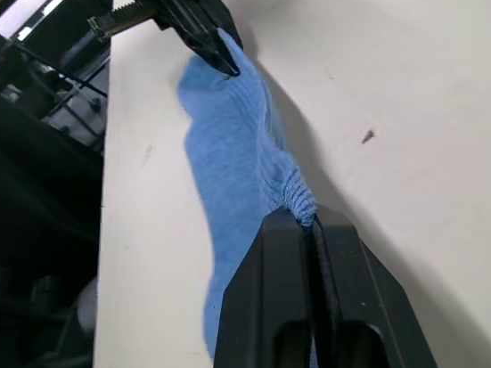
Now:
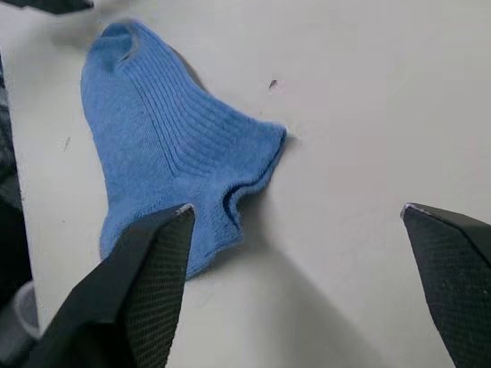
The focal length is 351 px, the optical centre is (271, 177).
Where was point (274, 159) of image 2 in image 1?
hidden
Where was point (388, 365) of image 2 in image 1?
out of view
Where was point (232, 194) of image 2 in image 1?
hidden
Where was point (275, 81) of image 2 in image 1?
[372, 134]
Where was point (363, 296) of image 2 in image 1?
out of view
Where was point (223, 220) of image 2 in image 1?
hidden
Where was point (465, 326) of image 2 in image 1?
on the gripper
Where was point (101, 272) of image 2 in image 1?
on the gripper
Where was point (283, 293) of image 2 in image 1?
out of view
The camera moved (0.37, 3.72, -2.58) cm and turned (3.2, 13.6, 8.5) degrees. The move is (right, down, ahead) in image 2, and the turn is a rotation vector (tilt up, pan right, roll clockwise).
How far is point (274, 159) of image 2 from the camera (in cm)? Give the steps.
Match in image 1: hidden, so can't triangulate
Depth by eye ≈ 16.0 cm
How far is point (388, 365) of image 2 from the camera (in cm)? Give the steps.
Match in image 1: out of view, so can't triangulate
Depth by eye ≈ 10.8 cm
